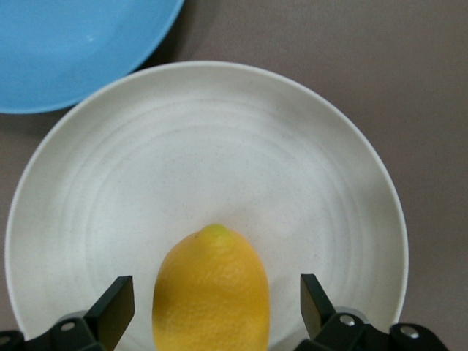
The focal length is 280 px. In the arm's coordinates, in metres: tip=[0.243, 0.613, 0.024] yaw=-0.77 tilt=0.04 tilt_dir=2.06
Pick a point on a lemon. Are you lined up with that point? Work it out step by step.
Lemon: pixel (212, 303)
Where the gripper would land: (217, 279)
Gap right in the picture ≈ 0.001 m
Gap up in the picture ≈ 0.004 m
Picture right, in the arm's axes = (cos(yaw), sin(yaw)) = (cos(-0.77), sin(-0.77)) = (0.718, -0.696)
Picture up, in the arm's axes = (-sin(yaw), cos(yaw)) = (0.696, 0.718)
Move = gap right · picture right + gap up · picture up = 0.001 · (0.718, -0.696) + 0.004 · (0.696, 0.718) = (0.004, 0.002) m
New position = tip + move = (0.243, 0.613) + (0.004, 0.002) = (0.247, 0.615) m
Distance to move = √(0.004² + 0.002²) = 0.004 m
Lined up (within 0.02 m)? 0.004 < 0.02, so yes
